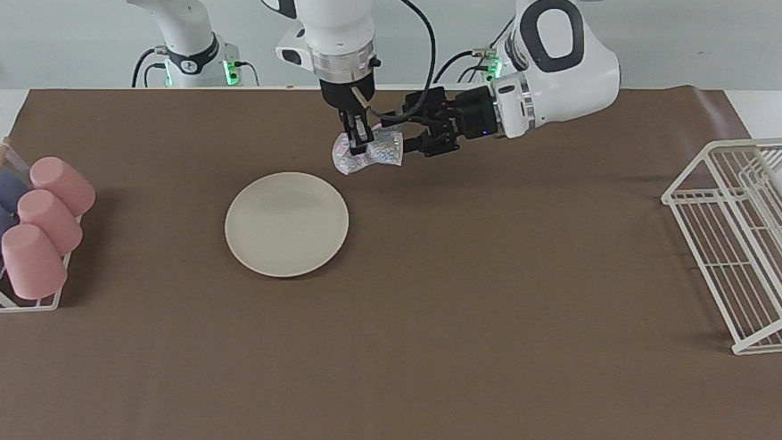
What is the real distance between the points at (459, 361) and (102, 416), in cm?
55.9
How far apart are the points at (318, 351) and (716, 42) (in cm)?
191.3
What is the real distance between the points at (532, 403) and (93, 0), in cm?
171.8
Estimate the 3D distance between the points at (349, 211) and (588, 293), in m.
0.449
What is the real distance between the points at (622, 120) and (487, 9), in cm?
78.8
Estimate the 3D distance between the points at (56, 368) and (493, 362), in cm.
69.8
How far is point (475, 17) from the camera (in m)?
1.849
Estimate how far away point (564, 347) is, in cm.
90.5
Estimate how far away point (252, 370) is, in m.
0.875
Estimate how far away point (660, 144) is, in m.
1.172
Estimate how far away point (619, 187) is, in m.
1.096
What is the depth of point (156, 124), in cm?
117.7
